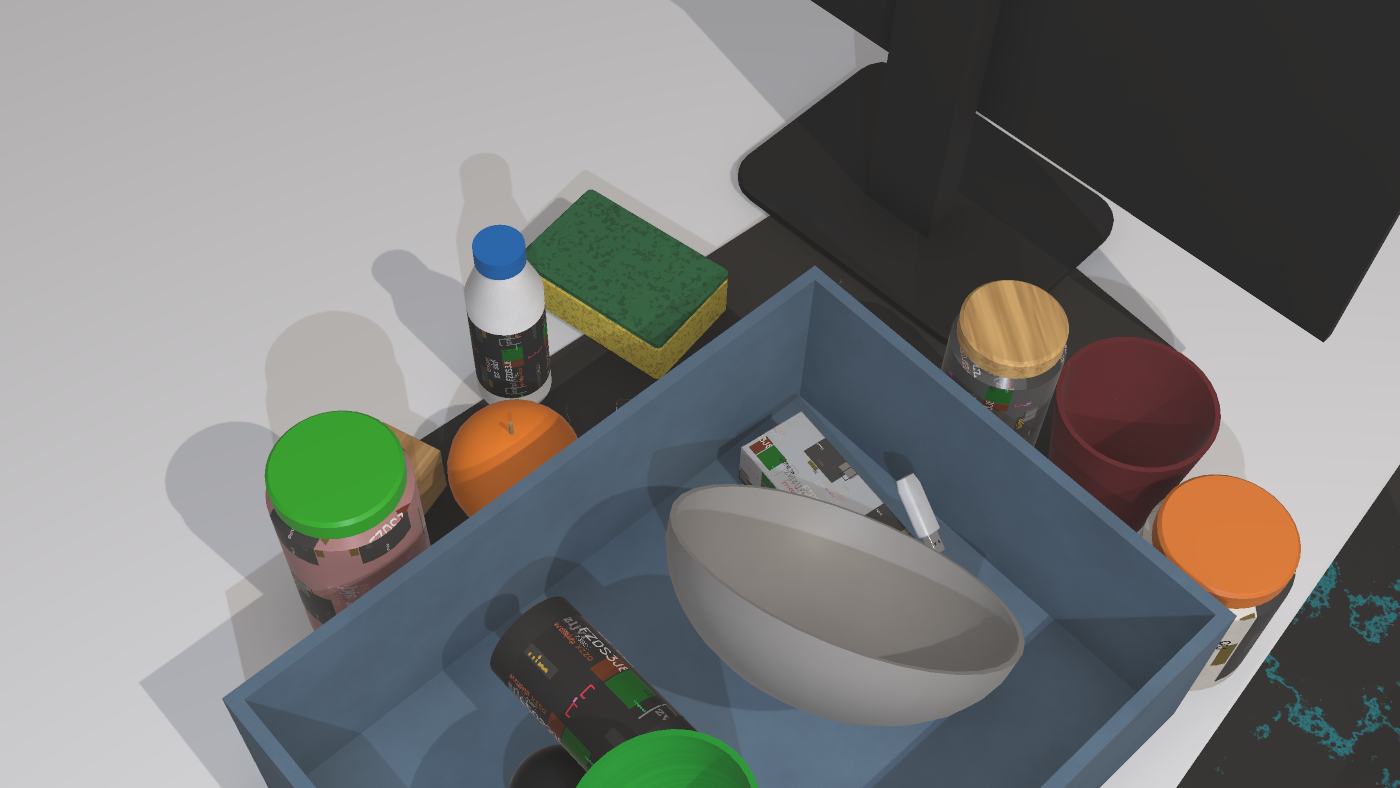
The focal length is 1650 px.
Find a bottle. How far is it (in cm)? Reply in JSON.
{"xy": [507, 318], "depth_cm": 95.1}
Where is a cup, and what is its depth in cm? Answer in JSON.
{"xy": [1131, 423], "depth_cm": 99.1}
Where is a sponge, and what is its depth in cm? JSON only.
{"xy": [627, 283], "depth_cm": 103.8}
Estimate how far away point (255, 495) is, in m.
0.99
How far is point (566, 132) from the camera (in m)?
1.17
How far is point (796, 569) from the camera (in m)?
0.92
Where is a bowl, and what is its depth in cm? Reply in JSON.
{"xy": [837, 601], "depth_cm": 91.4}
